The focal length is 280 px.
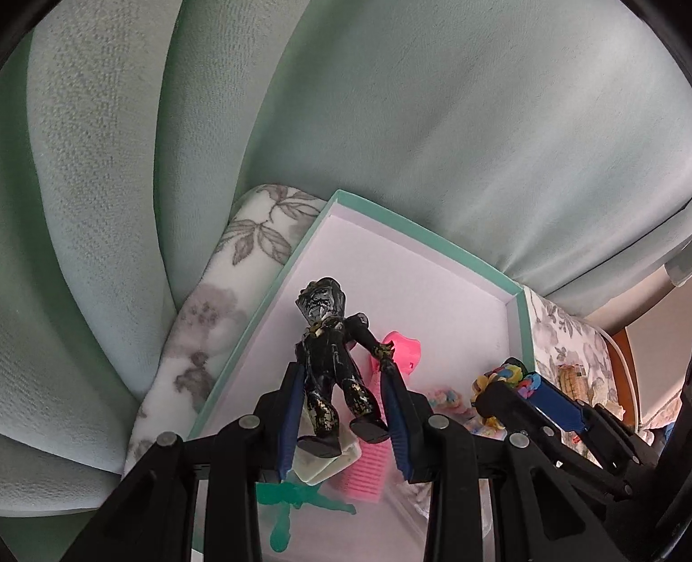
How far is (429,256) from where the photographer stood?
0.275 meters

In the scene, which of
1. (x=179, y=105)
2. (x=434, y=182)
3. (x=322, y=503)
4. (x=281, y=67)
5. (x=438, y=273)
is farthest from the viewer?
(x=438, y=273)

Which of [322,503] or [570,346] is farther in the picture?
[570,346]

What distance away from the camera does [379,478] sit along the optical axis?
122 mm

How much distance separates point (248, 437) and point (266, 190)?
244 millimetres

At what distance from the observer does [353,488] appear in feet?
0.377

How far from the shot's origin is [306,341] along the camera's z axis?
12.7 cm

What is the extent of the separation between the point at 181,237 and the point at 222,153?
0.180ft

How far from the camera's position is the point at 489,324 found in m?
0.253

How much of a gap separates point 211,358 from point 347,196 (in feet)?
0.609

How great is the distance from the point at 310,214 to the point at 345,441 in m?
0.210

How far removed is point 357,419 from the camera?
99 mm

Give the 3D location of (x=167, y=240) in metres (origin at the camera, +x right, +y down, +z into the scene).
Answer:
(-0.103, -0.025, 0.134)

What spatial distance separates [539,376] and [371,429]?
0.401ft

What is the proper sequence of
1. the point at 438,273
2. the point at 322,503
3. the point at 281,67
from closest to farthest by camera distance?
the point at 322,503, the point at 281,67, the point at 438,273

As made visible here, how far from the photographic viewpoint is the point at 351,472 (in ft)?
0.396

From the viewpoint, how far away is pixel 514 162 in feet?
0.646

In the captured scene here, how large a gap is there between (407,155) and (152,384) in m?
0.259

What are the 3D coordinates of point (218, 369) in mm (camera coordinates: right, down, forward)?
(-80, 55, 154)

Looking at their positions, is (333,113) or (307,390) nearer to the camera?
(307,390)

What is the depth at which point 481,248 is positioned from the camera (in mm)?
285

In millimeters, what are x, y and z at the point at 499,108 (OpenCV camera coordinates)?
(121, -138, 162)

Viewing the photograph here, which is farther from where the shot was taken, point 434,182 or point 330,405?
point 434,182
